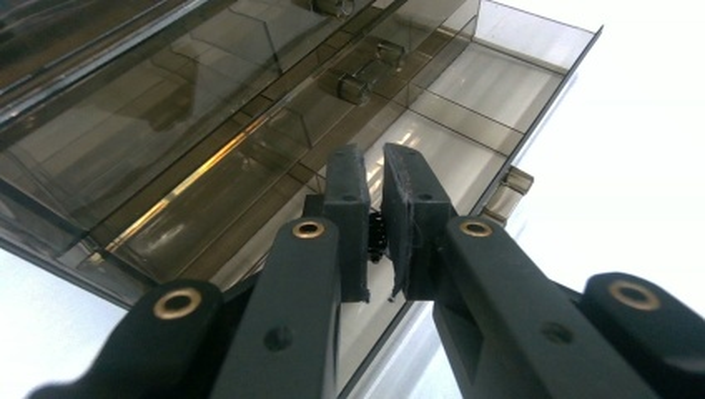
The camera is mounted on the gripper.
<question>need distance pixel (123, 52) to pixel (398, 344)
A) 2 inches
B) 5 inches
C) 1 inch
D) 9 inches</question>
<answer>B)</answer>
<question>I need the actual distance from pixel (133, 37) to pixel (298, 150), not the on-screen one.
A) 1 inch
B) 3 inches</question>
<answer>B)</answer>
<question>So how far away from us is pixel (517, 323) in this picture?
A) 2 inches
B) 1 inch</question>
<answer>A)</answer>
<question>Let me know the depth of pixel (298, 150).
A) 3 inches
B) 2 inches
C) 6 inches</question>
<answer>C)</answer>
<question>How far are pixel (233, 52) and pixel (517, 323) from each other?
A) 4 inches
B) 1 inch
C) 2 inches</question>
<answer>A)</answer>
